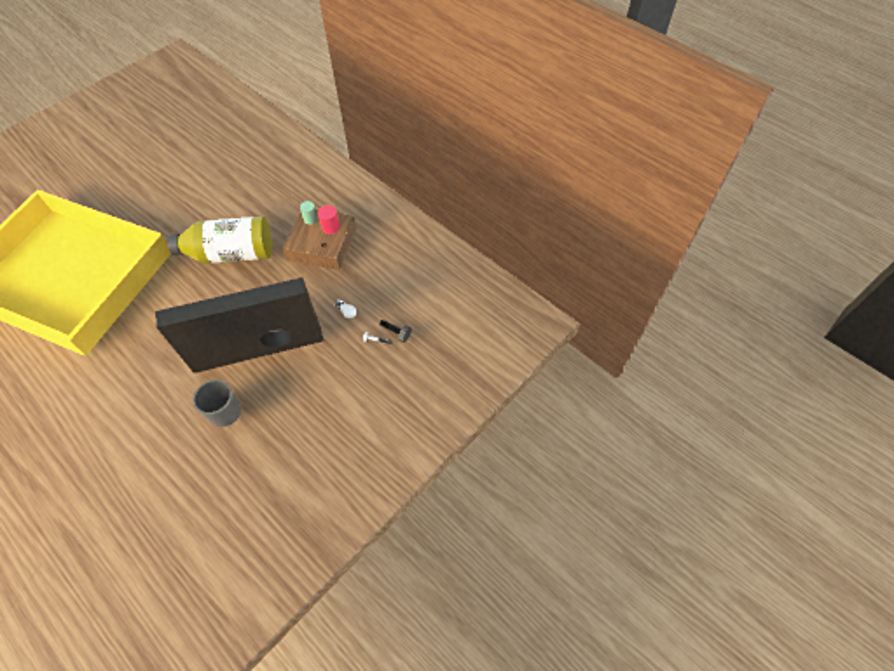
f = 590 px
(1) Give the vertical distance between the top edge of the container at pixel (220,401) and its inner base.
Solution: Roughly 1.7 inches.
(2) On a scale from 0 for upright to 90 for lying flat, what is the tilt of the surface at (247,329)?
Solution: Roughly 0°.
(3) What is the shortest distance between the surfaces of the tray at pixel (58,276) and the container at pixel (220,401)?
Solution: Roughly 8.0 inches.
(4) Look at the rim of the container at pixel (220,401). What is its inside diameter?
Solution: Roughly 1.7 inches.
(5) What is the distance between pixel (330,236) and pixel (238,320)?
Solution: Roughly 8.6 inches.
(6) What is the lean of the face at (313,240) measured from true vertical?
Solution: Roughly 89°.
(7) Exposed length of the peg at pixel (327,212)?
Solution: Roughly 1.3 inches.
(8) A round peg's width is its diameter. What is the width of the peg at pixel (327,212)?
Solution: Roughly 1.1 inches.
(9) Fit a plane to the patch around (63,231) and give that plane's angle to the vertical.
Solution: Roughly 90°.
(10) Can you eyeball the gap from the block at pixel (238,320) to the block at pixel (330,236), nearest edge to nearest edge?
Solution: Roughly 4.0 inches.
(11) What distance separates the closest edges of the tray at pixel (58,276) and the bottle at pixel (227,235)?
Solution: Roughly 0.5 inches.
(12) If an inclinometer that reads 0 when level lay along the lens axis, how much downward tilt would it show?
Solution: Roughly 59°.
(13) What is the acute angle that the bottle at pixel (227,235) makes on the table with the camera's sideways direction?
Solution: Roughly 5°.
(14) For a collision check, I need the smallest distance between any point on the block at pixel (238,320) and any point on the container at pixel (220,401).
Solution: Roughly 1.8 inches.
